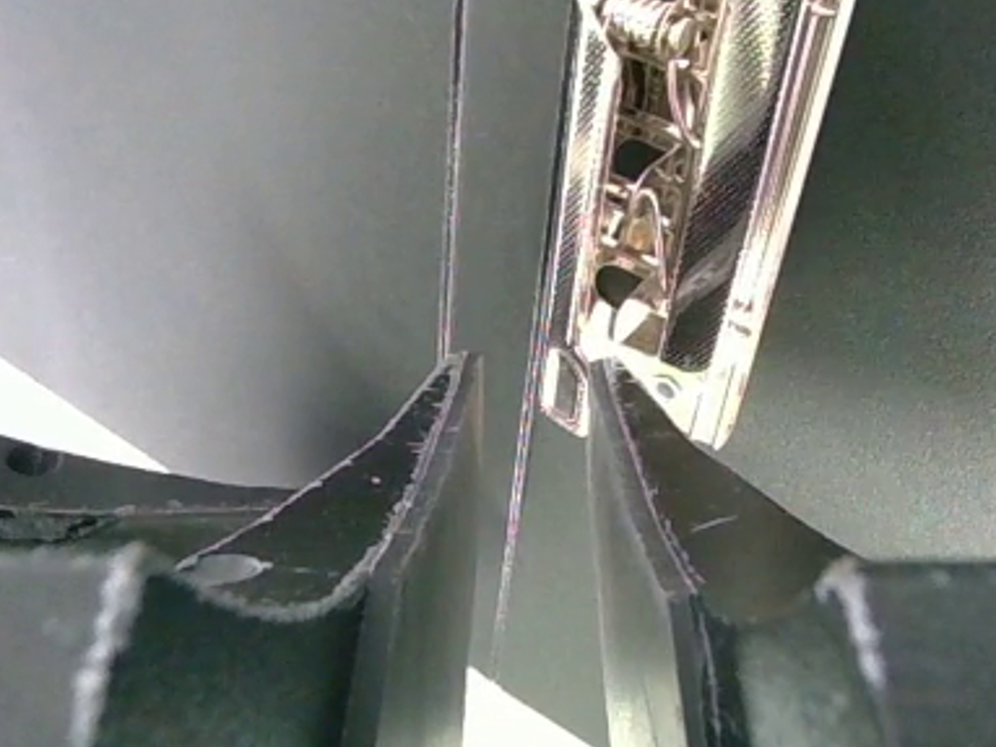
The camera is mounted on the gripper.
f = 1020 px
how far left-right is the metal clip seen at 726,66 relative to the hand right by 0.025 m
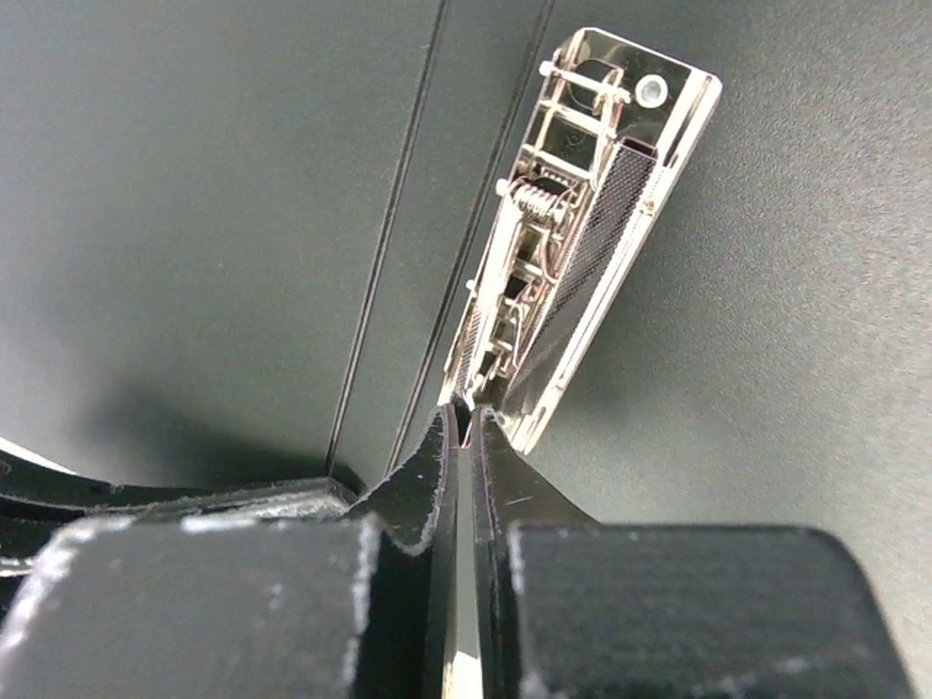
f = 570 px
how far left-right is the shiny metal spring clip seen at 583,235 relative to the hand right by 0.024 m
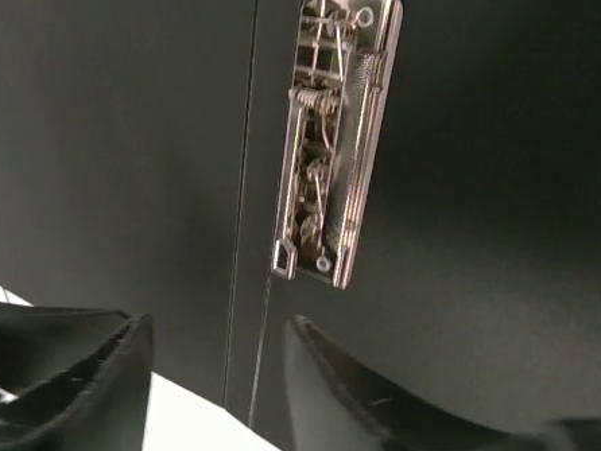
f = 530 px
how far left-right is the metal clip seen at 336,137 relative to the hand right by 0.040 m
